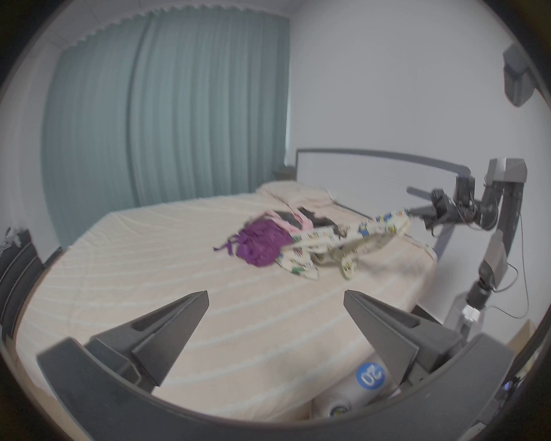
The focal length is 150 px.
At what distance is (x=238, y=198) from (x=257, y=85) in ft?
4.404

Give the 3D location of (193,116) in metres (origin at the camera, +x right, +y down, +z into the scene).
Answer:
(-0.820, -1.055, 1.199)

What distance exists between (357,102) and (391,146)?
0.423 meters

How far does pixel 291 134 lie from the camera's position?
1.622 m

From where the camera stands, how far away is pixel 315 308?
1.167 feet

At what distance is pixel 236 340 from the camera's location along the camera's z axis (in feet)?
0.887

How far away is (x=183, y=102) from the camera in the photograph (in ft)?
3.594

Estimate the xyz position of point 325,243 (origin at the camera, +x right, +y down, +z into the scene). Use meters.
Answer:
(0.155, 0.070, 0.443)

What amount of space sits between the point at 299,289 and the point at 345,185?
2.971 feet

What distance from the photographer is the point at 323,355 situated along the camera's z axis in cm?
24.2

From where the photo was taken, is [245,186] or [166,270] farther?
[245,186]

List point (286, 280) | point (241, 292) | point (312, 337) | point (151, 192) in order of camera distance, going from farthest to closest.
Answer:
point (151, 192), point (286, 280), point (241, 292), point (312, 337)

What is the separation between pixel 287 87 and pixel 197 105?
1092mm

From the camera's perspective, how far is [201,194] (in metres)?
1.534

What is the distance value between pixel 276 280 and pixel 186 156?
4.995 ft

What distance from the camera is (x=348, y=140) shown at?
94.8 centimetres

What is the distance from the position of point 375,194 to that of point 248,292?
2.992ft

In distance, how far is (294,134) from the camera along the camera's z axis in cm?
157.0

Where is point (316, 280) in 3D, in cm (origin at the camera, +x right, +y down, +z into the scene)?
(13.4, 19.2, 45.0)

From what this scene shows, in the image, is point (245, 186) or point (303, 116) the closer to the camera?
point (303, 116)

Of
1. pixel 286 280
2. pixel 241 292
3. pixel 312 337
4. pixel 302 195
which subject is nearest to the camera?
pixel 312 337

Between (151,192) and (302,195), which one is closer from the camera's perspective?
(302,195)

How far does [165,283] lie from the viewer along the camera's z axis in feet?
1.298
